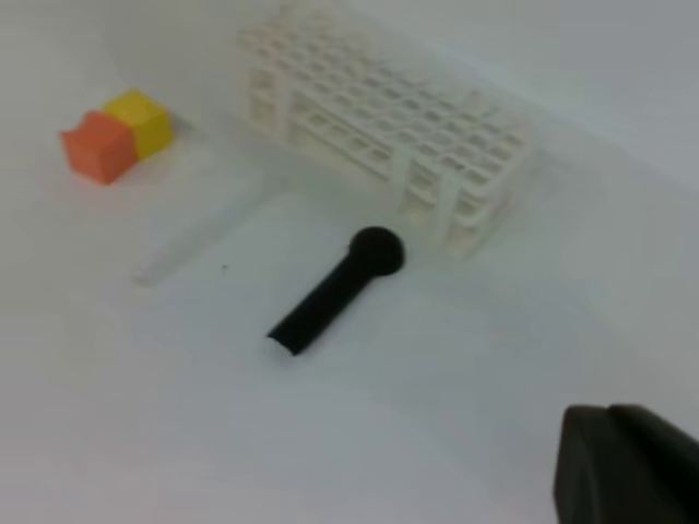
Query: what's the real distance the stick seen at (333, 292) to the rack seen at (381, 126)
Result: 13.0 cm
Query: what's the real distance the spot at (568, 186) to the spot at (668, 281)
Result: 11.4 cm
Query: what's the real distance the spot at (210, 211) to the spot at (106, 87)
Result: 16.4 cm
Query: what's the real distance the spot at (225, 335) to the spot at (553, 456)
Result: 22.3 cm
